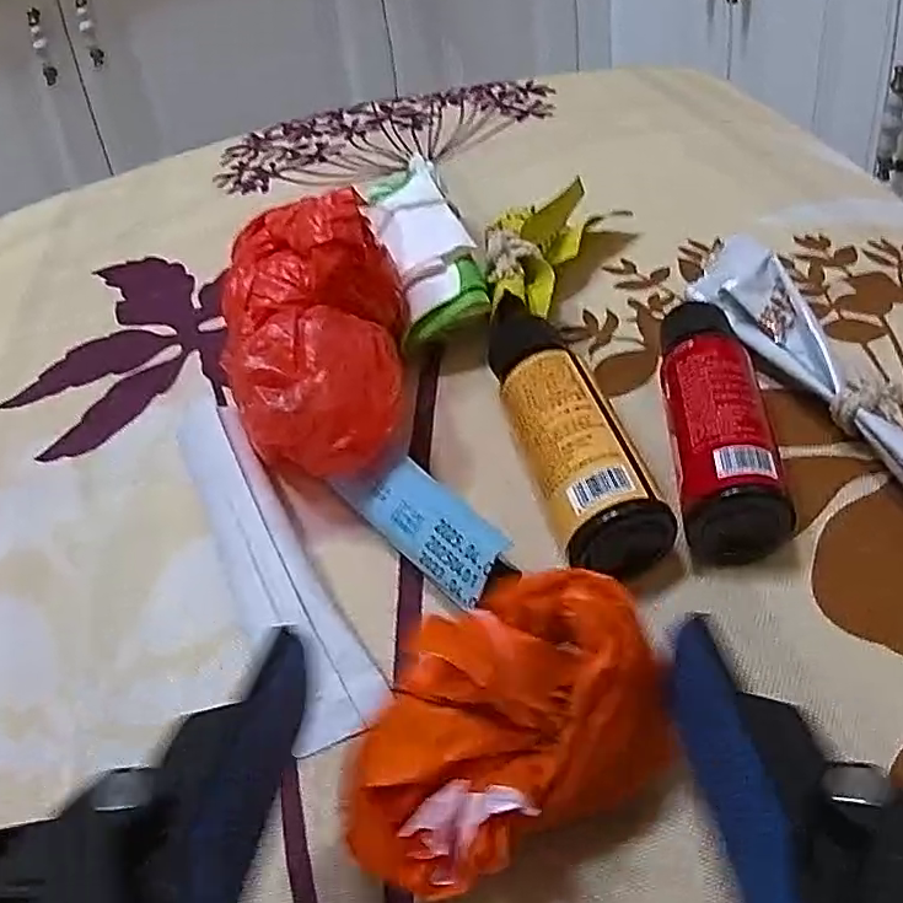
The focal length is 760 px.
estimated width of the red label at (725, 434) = 21 millimeters
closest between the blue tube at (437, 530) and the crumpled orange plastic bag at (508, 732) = The crumpled orange plastic bag
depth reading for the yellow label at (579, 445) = 157 millimeters
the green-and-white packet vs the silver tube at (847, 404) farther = The green-and-white packet
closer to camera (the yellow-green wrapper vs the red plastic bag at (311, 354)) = The red plastic bag
